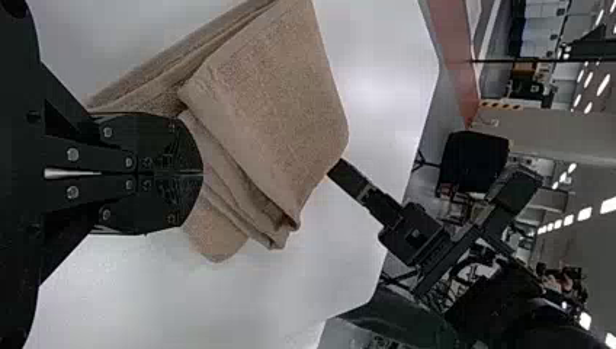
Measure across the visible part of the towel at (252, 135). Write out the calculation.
True size ≈ 19.3 cm
Opposite edges: (189, 37), (301, 210)
Size in pixels = √((301 - 189)² + (210 - 37)²) = 206 px
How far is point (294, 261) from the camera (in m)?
0.425
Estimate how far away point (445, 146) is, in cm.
432.5
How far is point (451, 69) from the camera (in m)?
3.958
